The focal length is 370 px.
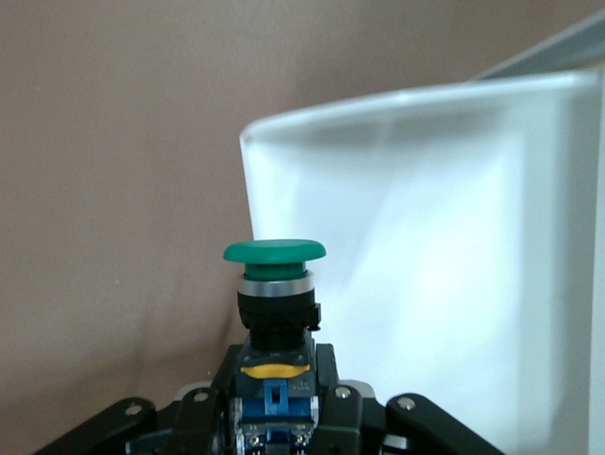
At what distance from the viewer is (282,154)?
0.226 meters

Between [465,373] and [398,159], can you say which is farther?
[465,373]

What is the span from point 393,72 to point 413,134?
0.095m

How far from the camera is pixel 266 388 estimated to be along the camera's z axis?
11.9 centimetres

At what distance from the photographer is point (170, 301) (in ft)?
1.007

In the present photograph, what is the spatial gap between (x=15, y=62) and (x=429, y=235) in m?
0.319

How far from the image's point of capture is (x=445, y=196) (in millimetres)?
225

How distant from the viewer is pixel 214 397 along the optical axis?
11.5 cm

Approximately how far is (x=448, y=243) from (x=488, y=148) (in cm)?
6.2

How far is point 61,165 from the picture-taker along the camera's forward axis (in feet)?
0.930

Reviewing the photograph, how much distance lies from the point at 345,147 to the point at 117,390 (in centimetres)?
28.3

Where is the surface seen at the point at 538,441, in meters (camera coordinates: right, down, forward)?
(0.163, 0.148, 0.251)

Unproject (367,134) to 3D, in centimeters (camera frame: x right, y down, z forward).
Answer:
(3.9, -5.6, 22.2)

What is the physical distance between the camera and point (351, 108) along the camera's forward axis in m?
0.232

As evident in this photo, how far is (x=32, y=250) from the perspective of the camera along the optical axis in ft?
0.962

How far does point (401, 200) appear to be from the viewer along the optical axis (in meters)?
0.226

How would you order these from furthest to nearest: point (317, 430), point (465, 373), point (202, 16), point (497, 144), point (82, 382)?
point (82, 382)
point (202, 16)
point (465, 373)
point (497, 144)
point (317, 430)

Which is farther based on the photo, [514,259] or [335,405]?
[514,259]

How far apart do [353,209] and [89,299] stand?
232mm

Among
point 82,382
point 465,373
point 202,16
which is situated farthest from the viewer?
point 82,382

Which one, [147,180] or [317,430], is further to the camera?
[147,180]

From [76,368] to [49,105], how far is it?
0.707 ft

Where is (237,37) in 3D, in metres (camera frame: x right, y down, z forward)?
(-0.049, -0.143, 0.277)
